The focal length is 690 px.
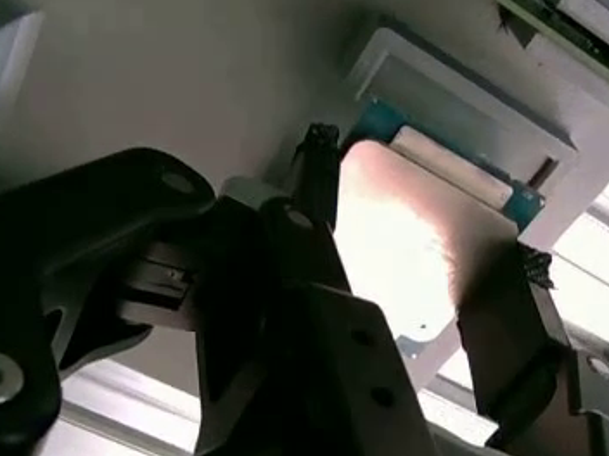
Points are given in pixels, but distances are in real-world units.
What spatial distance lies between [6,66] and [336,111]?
0.08 meters

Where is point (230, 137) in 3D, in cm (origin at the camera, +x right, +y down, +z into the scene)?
(-1.8, -2.3, 17.9)

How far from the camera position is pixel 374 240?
0.15 meters

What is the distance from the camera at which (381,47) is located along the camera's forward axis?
0.15 metres

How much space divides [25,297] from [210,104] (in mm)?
105

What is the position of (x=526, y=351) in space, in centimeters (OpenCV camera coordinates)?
(4.2, 2.3, 12.6)

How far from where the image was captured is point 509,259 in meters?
0.15

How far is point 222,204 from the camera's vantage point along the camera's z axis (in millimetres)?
116

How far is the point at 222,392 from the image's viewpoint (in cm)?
10.0

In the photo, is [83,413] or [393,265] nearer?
[393,265]

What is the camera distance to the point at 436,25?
16.0cm

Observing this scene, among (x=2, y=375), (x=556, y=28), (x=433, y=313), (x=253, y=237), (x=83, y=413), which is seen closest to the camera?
(x=2, y=375)

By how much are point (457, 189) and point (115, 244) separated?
0.07 metres

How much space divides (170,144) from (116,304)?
8.6 cm

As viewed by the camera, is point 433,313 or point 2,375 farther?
point 433,313

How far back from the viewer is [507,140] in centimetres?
16.2

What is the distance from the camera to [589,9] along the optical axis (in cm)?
13.3

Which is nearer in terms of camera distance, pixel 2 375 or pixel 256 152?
pixel 2 375

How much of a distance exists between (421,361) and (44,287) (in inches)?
5.77

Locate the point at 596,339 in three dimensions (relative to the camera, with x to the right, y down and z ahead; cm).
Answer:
(9.3, 3.6, 21.1)

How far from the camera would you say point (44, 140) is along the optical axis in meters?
0.18

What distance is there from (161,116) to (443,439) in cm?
12.1

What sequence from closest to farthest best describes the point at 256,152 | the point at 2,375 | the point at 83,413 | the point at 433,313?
the point at 2,375
the point at 433,313
the point at 256,152
the point at 83,413
